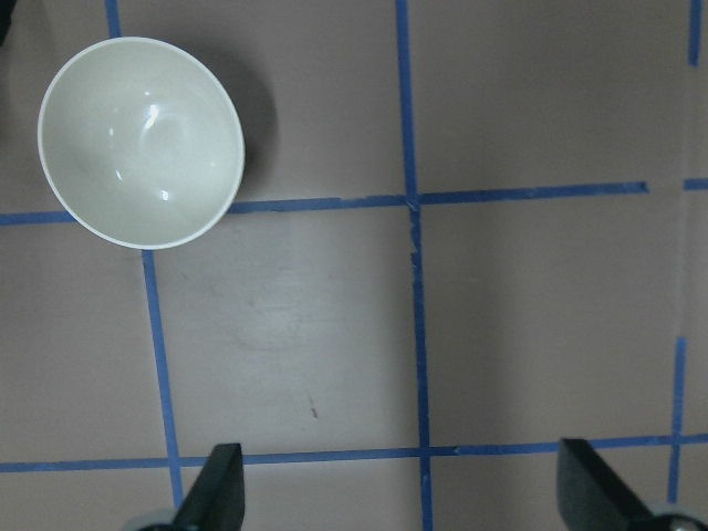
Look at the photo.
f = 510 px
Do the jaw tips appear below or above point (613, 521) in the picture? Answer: above
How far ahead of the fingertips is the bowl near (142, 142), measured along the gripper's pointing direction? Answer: about 29.6 cm
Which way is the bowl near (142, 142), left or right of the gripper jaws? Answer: left
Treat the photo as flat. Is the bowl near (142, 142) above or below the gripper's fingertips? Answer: above
